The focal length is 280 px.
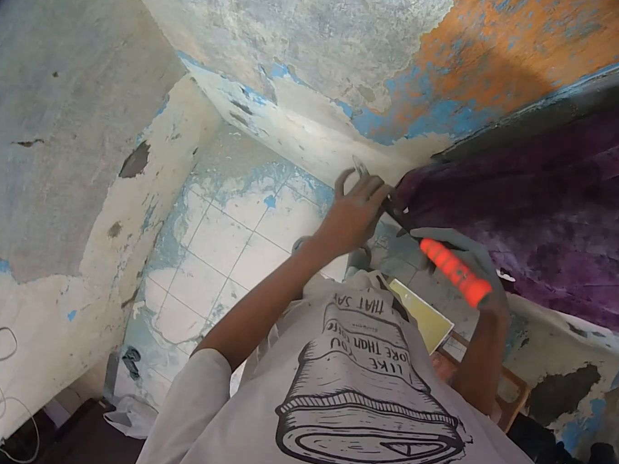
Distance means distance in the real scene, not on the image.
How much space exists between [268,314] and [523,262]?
63.2cm

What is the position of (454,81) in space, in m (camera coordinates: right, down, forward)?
(0.175, -0.194, 0.282)

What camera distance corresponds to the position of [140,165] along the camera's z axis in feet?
3.274

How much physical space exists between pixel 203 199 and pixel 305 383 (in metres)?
1.418

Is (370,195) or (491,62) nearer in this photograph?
(491,62)

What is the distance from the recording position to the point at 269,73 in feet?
1.917

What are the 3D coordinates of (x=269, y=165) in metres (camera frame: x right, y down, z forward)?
(-0.224, -0.360, 1.495)

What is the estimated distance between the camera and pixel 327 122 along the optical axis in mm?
687

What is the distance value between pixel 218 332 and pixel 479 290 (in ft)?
1.150

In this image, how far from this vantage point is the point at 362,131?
0.600m

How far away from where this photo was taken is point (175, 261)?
4.929ft

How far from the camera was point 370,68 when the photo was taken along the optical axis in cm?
37.1

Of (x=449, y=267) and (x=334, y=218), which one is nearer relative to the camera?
(x=449, y=267)

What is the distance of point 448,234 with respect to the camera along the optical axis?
31.2cm

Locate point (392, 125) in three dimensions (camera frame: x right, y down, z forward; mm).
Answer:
(154, -208, 498)

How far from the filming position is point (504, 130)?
291mm

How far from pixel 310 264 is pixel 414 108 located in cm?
30.0

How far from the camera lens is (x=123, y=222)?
1083 mm

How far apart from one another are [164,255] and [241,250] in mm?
484

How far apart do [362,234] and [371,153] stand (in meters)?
0.356
